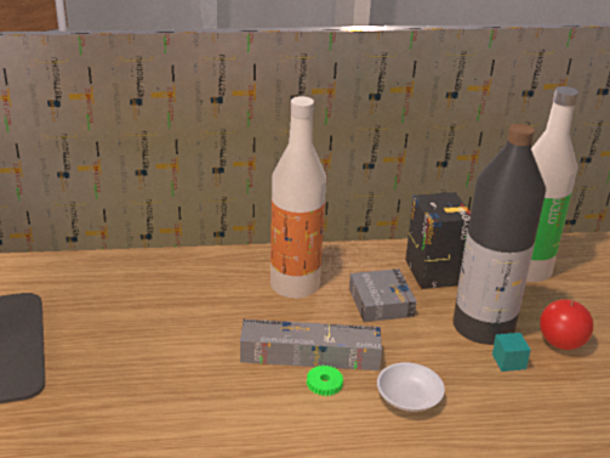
Question: How far away from the viewer does the box at <382, 295> sit? Measure in mm. Leave out the unit.
Answer: 1224

Question: dist the bottle at <500, 241> to the box at <382, 295>? Measure in mm. Leave out the unit.
Answer: 205

Question: From pixel <389, 229>, how far is the gear at <321, 375>? Measure in mm. Leave out the unit.
Answer: 720

Question: closer to camera: the bottle at <500, 241> or pixel <389, 229>?
Answer: bottle at <500, 241>

Question: What distance separates the gear at <321, 375> from the camera? Measure in mm. Leave out the unit.
Answer: 1110

Question: closer to camera: pixel <529, 225> or pixel <554, 229>?
Answer: pixel <529, 225>

Question: how far behind pixel <23, 331>, depth-wise, is pixel <130, 136>? Measure in mm. Leave out the unit.
Answer: 440

